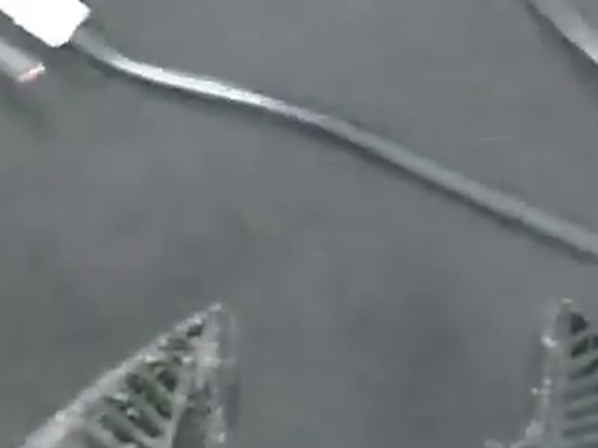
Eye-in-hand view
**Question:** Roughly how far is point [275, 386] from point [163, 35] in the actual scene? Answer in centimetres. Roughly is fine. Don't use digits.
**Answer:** Eight centimetres

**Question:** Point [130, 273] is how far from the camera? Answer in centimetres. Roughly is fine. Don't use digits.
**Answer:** Nineteen centimetres

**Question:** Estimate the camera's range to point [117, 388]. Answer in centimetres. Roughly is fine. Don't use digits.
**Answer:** Eleven centimetres

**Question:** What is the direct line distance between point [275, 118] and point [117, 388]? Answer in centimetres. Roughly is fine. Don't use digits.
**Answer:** Nine centimetres

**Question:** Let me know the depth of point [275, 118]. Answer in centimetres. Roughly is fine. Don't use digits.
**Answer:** Nineteen centimetres

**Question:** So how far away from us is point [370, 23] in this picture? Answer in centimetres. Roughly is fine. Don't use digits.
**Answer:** Nineteen centimetres

